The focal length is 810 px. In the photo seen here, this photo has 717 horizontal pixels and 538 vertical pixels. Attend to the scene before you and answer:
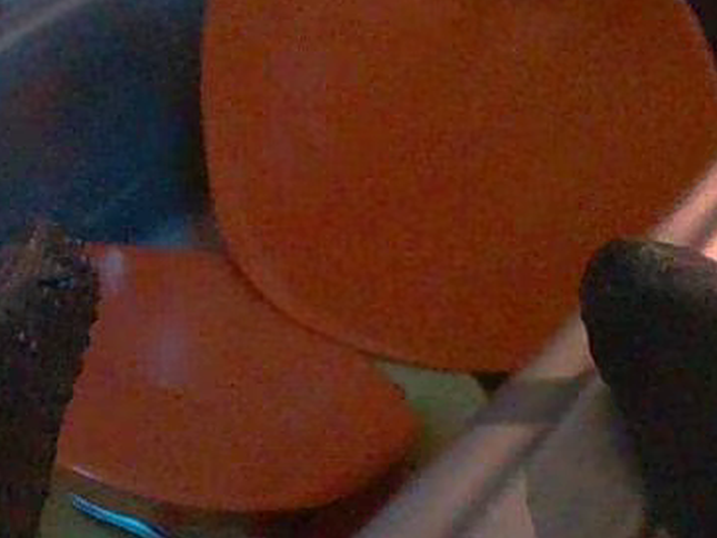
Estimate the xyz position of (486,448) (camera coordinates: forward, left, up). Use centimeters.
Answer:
(11.7, -1.8, -2.5)

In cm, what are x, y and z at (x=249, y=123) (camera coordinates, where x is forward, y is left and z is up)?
(29.6, 4.1, 5.4)

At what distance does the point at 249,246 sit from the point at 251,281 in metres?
0.013

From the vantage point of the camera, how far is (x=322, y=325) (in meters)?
0.276

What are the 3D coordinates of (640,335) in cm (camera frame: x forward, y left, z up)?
(9.4, -3.1, -0.7)

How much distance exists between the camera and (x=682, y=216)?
5.77 inches

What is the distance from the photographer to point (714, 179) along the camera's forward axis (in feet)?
0.513

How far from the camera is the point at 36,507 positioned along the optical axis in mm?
81

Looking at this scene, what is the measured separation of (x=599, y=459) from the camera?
0.337 feet

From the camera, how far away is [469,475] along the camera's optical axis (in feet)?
0.372

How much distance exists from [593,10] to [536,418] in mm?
195

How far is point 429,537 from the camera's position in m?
0.106

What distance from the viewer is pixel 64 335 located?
8.8 centimetres

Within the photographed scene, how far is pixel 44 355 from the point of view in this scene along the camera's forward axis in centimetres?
8.2

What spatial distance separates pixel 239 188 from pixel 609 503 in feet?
0.682
